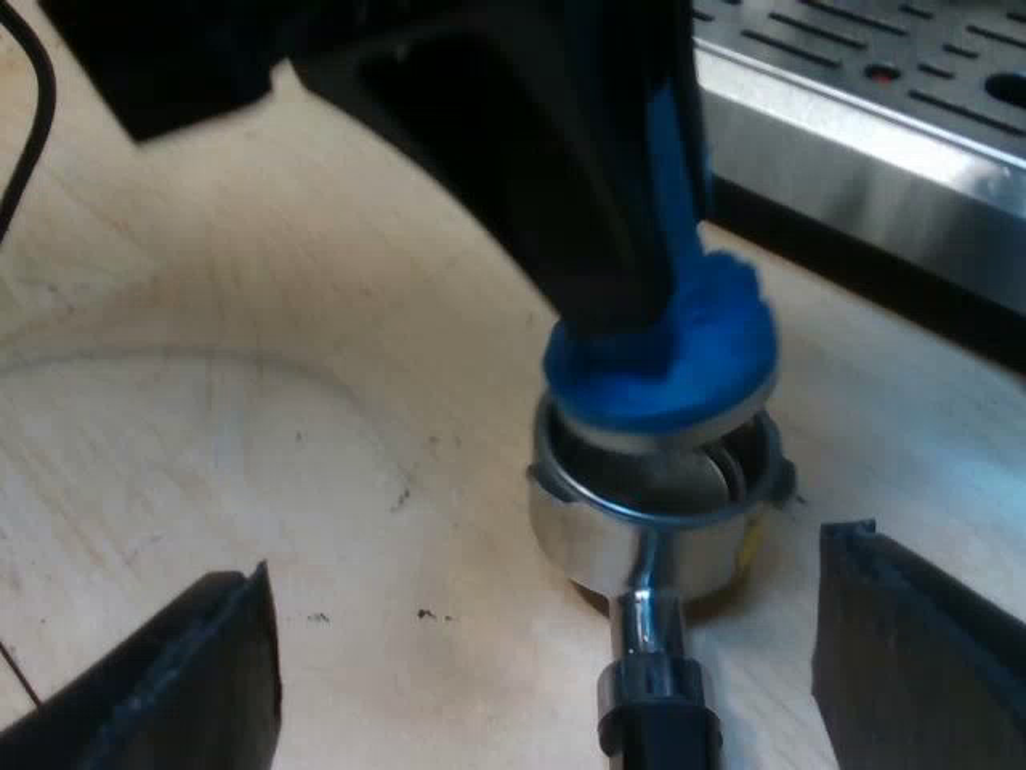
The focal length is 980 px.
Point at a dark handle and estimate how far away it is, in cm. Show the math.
Pixel: (667, 733)
Edge pixels: (600, 734), (720, 734)
Size in the image = 720 − 600 = 120 px
Real size ≈ 2.5 cm
Depth = focal length × real size / size in the image = 980 × 2.5 / 120 = 20.4 cm
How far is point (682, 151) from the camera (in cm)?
19.0
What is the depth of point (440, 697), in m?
0.233
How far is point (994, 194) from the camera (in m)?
0.267
